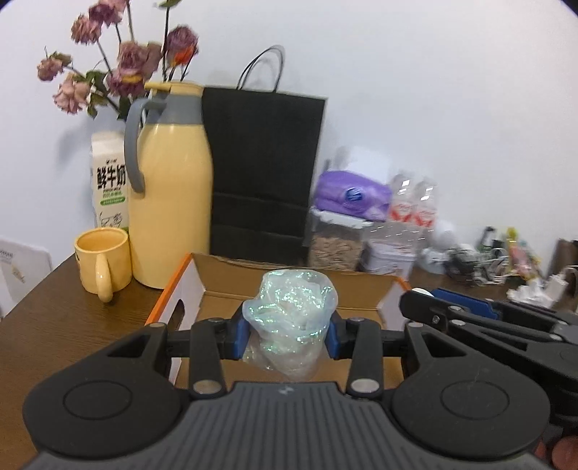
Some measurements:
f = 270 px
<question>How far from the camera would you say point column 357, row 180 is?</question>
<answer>~46.5 centimeters</answer>
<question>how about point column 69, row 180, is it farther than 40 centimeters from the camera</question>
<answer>yes</answer>
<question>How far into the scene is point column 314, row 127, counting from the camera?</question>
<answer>~43.1 centimeters</answer>
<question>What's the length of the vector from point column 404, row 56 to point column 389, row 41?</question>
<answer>~4.9 centimeters</answer>
